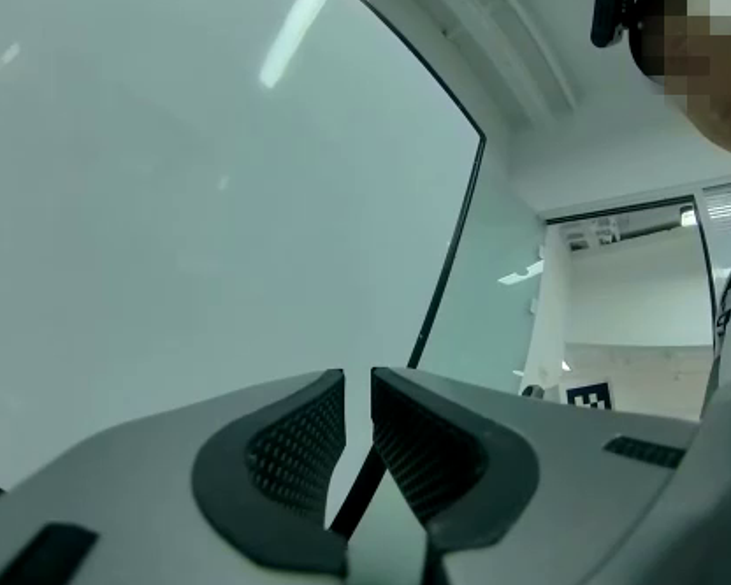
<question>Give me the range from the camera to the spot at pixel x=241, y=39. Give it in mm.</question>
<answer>220 mm.</answer>
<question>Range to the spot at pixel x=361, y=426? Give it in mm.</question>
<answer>359 mm.</answer>
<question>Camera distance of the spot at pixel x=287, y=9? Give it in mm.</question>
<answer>245 mm.</answer>
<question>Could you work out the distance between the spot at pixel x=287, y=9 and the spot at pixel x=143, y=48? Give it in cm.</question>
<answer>22.2 cm.</answer>
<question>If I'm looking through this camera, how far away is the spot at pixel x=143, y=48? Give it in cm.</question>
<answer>15.6 cm.</answer>
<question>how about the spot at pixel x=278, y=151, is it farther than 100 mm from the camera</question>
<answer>Yes.</answer>
